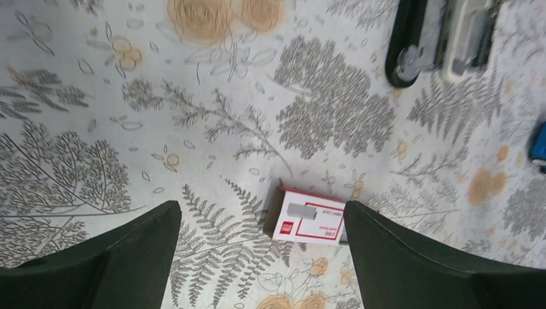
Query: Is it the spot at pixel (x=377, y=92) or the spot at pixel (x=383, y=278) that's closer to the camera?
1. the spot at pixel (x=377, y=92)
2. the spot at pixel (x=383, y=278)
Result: 2.
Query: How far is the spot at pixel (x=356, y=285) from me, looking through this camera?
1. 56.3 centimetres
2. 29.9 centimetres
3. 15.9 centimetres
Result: 2.
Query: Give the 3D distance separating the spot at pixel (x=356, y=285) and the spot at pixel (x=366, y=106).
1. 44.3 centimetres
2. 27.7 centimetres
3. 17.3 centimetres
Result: 3.
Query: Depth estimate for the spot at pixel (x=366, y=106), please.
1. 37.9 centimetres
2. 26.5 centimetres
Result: 2.
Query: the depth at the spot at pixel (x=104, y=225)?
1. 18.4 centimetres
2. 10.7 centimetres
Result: 1.
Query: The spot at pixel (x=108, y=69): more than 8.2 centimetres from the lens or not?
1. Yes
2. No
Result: 1.
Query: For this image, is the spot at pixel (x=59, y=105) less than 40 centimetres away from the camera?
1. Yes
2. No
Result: 1.
